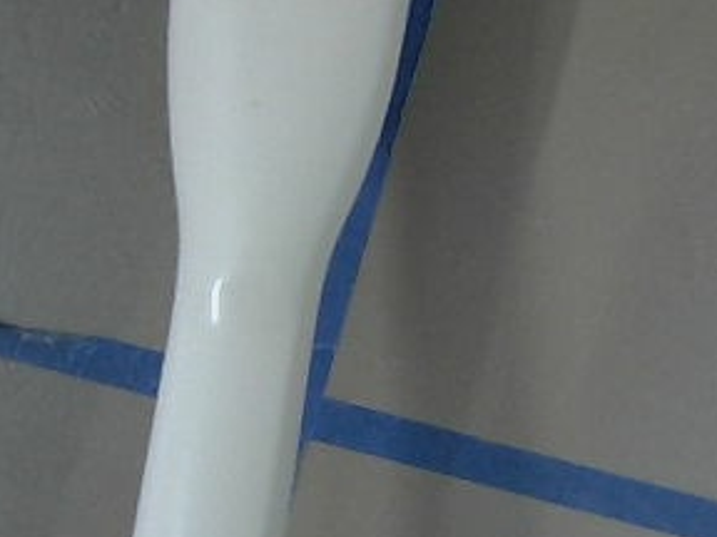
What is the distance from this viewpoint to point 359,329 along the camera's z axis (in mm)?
243

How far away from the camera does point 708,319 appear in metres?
0.241

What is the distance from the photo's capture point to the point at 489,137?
0.234 metres

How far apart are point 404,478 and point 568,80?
0.091 metres

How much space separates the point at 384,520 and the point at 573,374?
51mm

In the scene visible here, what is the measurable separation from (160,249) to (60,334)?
0.027 m

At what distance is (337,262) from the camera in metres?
0.240

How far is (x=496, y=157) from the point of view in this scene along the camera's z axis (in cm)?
23.5

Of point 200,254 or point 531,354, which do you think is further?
point 531,354

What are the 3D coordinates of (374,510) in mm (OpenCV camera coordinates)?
(4, 52, 250)

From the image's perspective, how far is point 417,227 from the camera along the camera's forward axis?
0.782 ft

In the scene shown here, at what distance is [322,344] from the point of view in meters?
0.243

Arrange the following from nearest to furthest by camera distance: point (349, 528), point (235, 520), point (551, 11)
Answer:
1. point (235, 520)
2. point (551, 11)
3. point (349, 528)

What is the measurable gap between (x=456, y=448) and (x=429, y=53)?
0.274 feet

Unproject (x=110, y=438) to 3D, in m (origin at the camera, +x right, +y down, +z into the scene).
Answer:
(-0.052, 0.036, 0.248)

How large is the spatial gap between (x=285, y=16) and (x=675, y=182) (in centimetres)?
9.9

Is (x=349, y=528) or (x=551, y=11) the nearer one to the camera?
(x=551, y=11)

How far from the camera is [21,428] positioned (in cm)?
24.8

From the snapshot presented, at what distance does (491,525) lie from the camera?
250 mm

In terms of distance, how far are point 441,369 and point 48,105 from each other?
0.097 m

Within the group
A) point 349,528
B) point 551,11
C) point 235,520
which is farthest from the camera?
point 349,528

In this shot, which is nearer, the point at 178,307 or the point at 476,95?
the point at 178,307

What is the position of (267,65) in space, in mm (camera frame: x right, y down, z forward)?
(-14, -31, 179)
